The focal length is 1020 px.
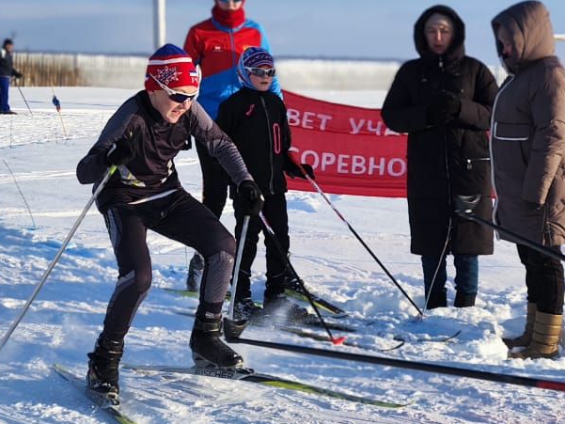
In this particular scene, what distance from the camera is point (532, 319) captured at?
18.0 feet

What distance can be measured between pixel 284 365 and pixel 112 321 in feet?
3.44

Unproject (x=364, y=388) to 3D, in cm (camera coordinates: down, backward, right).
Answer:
(86, -500, 40)

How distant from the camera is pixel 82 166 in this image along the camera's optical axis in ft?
15.9

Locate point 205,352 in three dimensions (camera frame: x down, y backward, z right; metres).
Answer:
(0.69, -5.09, -0.38)

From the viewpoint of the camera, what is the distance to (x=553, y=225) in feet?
17.6

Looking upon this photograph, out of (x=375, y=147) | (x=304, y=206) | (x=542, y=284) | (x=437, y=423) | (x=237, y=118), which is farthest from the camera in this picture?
(x=304, y=206)

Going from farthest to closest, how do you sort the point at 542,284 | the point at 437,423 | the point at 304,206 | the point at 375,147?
the point at 304,206, the point at 375,147, the point at 542,284, the point at 437,423

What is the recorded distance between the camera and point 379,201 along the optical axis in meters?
12.0

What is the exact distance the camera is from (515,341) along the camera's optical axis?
566 cm

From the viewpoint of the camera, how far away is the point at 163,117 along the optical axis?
198 inches

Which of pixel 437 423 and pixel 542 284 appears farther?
pixel 542 284

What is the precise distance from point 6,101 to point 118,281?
1921cm

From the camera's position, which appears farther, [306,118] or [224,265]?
[306,118]

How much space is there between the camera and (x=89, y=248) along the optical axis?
847 cm

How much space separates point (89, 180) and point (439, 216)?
7.36ft

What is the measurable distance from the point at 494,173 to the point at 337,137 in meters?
2.82

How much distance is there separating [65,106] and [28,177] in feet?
39.6

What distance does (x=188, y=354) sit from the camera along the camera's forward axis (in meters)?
5.62

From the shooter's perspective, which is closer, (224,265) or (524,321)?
(224,265)

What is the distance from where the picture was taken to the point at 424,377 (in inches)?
203

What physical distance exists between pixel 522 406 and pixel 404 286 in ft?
7.89

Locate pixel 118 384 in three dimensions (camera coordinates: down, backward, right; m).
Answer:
(0.83, -4.94, -0.79)
